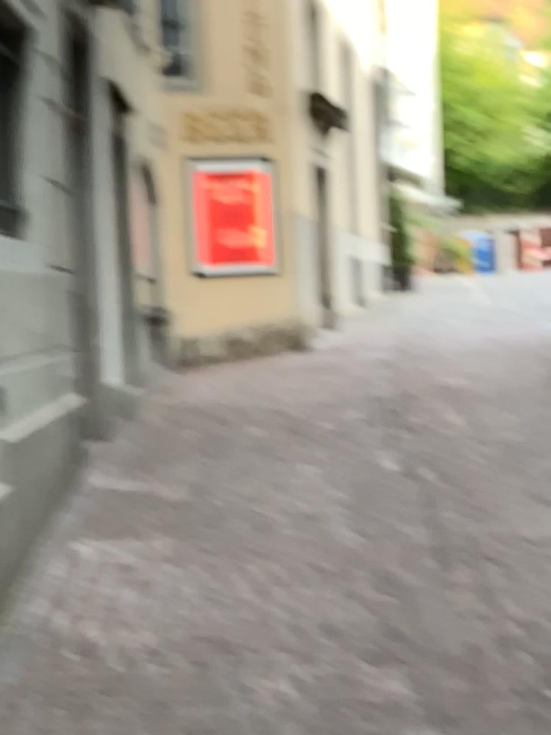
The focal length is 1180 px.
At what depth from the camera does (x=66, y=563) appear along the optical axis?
4.93m

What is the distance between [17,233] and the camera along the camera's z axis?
195 inches

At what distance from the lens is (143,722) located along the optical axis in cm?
340

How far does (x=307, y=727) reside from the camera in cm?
332

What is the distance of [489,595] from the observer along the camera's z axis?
436 cm

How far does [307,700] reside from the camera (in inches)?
138

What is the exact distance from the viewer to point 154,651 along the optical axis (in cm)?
395

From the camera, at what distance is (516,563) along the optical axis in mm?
4730
